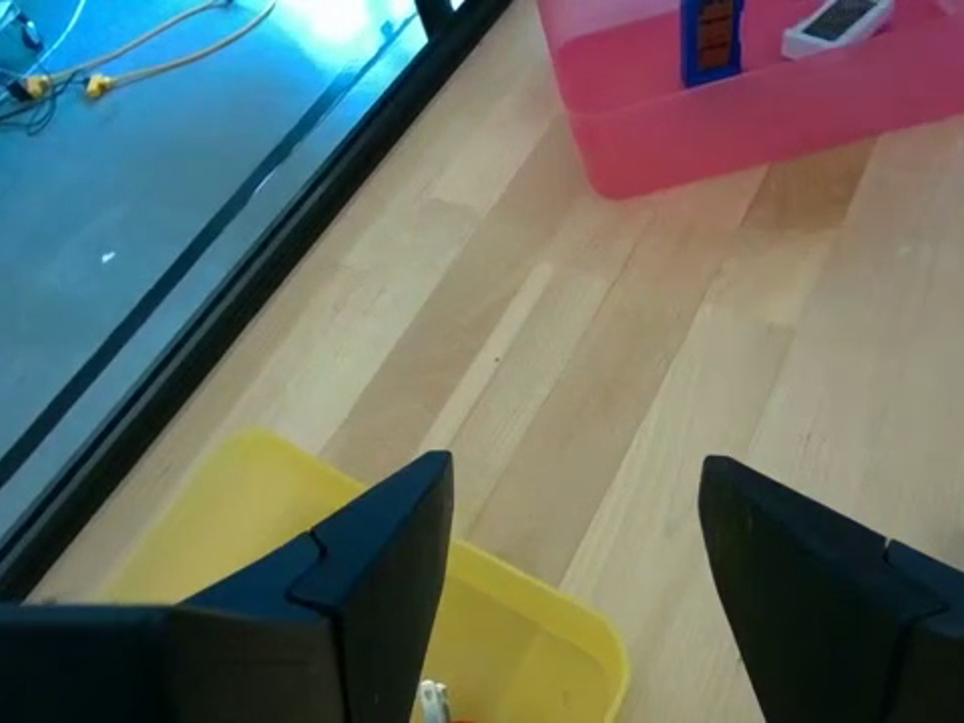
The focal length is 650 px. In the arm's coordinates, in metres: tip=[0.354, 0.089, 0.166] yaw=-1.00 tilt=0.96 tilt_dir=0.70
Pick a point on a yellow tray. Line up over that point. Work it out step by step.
Yellow tray: at (493, 625)
Spot straight below the gripper: (624, 651)
Gap right in the image ≈ -0.055 m
Gap up in the image ≈ 0.018 m
Image right, in the arm's axes = (cos(yaw), sin(yaw)) = (cos(-1.00), sin(-1.00)) = (0.540, -0.841)
Image up, in the arm's axes = (-sin(yaw), cos(yaw)) = (0.841, 0.540)
Move = gap right × image right + gap up × image up = -0.055 × (0.540, -0.841) + 0.018 × (0.841, 0.540) = (-0.015, 0.056) m
Target = tip + move = (0.354, 0.089) + (-0.015, 0.056) = (0.339, 0.145) m
Distance to move = √((-0.015)² + 0.056²) = 0.058 m
Lined up before moving (within 0.02 m)? 0.058 ≥ 0.02, so no
